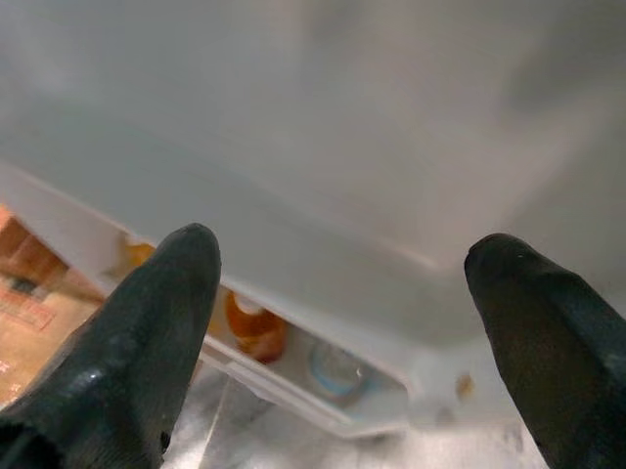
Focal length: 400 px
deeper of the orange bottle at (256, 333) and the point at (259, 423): The point at (259, 423).
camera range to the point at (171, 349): 6.9 cm.
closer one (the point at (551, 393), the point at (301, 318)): The point at (551, 393).
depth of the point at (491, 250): 9.0 cm.
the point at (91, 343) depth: 5.7 cm.
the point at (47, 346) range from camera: 75.1 cm.
